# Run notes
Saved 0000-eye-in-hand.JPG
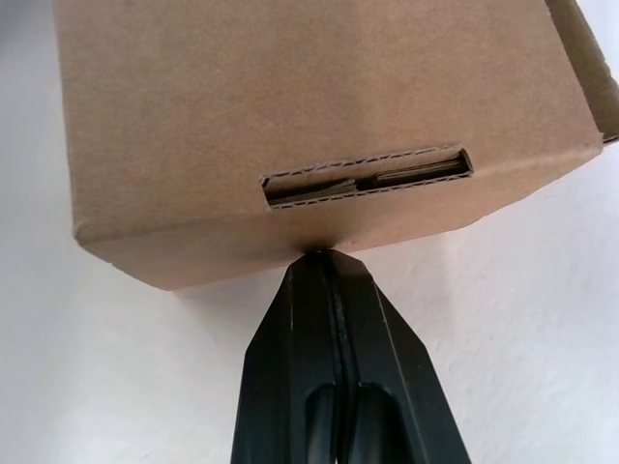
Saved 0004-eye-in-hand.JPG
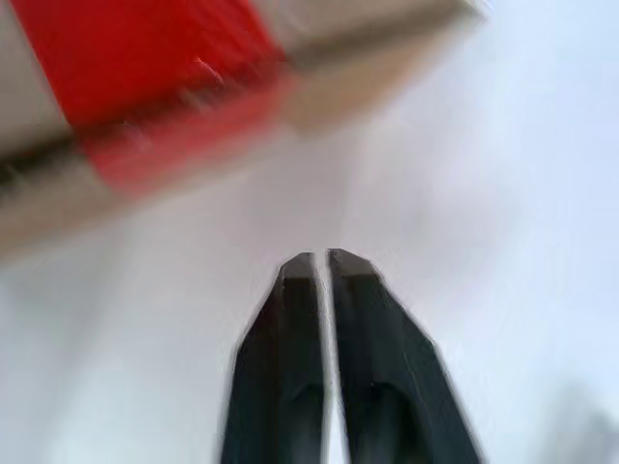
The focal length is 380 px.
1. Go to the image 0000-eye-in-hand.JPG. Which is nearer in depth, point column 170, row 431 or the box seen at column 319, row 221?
the box seen at column 319, row 221
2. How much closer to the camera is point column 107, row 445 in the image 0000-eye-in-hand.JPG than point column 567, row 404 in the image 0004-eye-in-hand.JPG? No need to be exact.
5 cm
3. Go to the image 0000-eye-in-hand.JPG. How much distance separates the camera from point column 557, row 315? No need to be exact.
approximately 12 cm
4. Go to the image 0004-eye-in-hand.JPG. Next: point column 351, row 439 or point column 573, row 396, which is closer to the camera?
point column 351, row 439
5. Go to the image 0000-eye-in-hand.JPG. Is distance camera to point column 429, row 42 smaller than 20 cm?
yes
